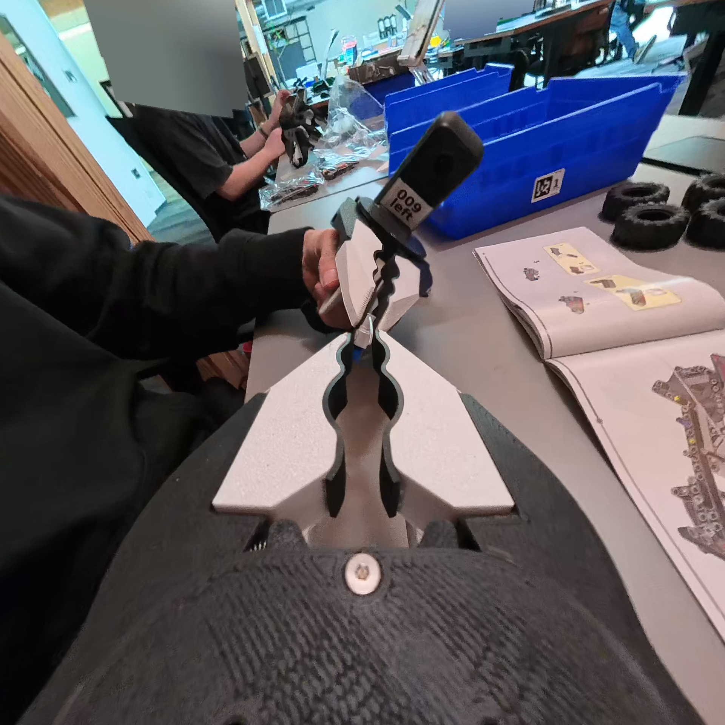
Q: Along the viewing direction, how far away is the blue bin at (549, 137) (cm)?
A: 34 cm.
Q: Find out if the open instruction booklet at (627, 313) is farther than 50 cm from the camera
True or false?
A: False.
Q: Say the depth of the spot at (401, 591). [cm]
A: 5 cm.
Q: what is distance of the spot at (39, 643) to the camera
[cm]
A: 17 cm.
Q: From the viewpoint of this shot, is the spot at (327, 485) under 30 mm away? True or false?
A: False.
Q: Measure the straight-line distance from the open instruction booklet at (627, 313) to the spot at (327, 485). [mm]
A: 273 mm.
